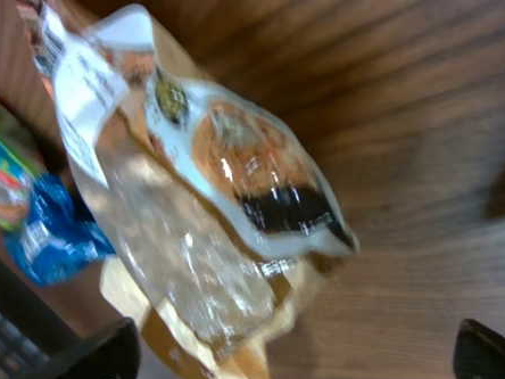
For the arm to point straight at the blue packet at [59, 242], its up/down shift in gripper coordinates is 0.04 metres down.
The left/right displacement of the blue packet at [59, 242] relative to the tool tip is 0.14 metres left.
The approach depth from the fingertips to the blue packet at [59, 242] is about 0.11 metres.
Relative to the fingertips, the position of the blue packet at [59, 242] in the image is higher.
